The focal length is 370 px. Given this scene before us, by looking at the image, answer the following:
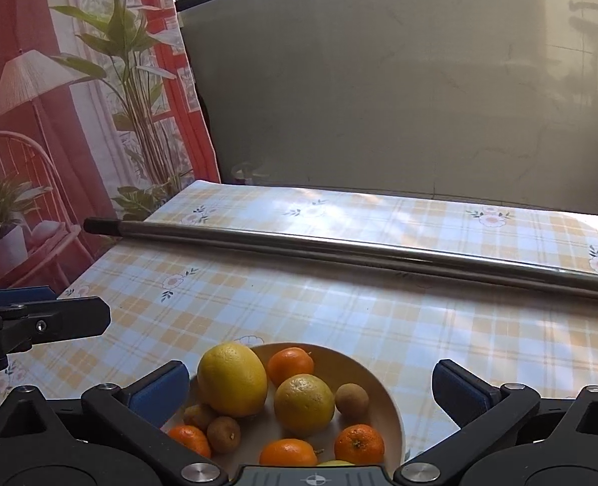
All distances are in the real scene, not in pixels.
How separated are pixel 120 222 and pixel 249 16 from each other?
4.164 feet

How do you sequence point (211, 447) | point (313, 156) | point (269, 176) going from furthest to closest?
point (269, 176) > point (313, 156) > point (211, 447)

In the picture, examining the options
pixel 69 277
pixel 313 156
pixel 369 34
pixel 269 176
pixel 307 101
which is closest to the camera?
pixel 69 277

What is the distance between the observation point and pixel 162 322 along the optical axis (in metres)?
0.425

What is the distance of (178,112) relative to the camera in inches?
41.45

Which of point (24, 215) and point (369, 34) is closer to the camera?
point (24, 215)

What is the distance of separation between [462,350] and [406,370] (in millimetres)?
58

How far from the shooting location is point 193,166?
1.139 m

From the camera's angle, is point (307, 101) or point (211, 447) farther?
point (307, 101)

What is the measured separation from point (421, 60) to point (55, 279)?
1.425 m

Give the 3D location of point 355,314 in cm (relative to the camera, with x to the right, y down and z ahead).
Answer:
(5.8, 7.4, 38.2)

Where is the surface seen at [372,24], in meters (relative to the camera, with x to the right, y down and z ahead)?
(0.277, -0.858, 1.264)

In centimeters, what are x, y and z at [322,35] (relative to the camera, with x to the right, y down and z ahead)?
(8.8, -86.1, 137.7)

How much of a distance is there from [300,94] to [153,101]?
0.768 m

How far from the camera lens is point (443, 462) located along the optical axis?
5.6cm

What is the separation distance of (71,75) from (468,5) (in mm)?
1292

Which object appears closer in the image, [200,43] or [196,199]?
[196,199]

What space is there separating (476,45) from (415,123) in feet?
1.389

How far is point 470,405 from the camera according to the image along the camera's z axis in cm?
9.5

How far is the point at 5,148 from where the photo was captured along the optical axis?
0.657 m

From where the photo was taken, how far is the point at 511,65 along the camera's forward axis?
3.653 ft

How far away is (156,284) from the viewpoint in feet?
1.614

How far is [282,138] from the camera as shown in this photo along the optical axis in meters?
1.726
